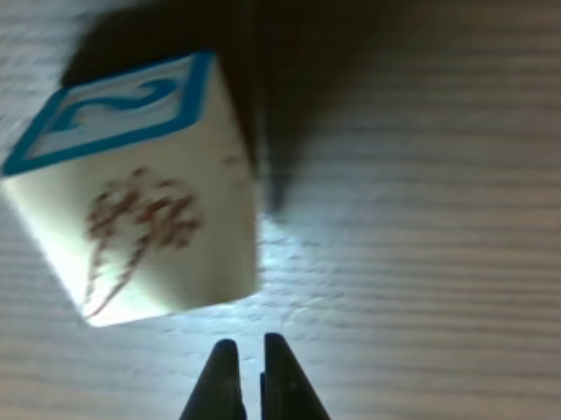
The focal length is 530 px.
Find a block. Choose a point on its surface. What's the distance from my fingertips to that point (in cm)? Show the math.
Where the fingertips would meet: at (234, 382), depth ≈ 9.5 cm
Block: at (128, 186), depth ≈ 7.0 cm
Ahead = object depth − fingertip depth = 7.0 − 9.5 = -2.5 cm
Right of the fingertips ≈ -1.4 cm
Down from the fingertips ≈ -3.5 cm
Distance = √(ahead² + right² + down²) = √((-2.5)² + (-1.4)² + (-3.5)²) = 4.5 cm
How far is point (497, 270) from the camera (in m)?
0.114
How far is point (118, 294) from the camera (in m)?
0.078
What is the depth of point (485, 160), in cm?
10.0
